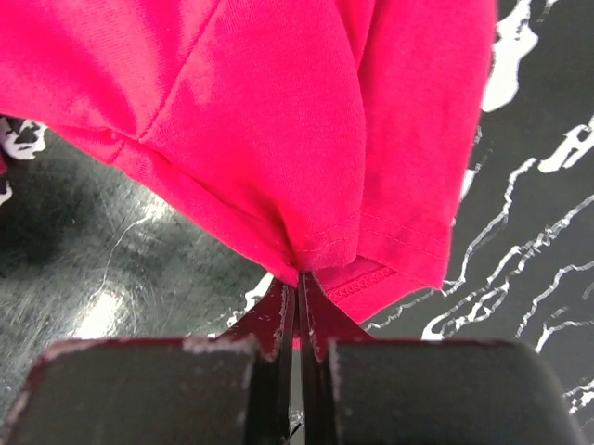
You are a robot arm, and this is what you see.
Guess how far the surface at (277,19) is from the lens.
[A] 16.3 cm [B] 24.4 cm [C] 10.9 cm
C
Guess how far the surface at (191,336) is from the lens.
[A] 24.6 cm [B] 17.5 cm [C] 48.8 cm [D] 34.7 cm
B
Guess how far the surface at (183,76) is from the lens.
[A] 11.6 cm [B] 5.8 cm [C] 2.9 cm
A
